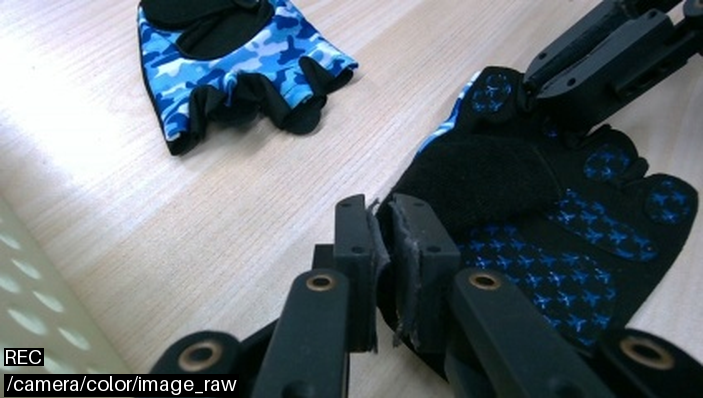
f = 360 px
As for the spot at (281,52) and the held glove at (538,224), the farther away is the spot at (281,52).
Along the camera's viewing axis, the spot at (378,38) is 18.9 centimeters out.
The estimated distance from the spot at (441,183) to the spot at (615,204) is 5.6 centimeters.
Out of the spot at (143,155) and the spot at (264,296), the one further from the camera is the spot at (143,155).
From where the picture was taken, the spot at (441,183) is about 10.8 centimeters away.
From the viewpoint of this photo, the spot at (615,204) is 11.2 centimeters away.
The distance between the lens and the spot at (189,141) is 15.2 centimeters.
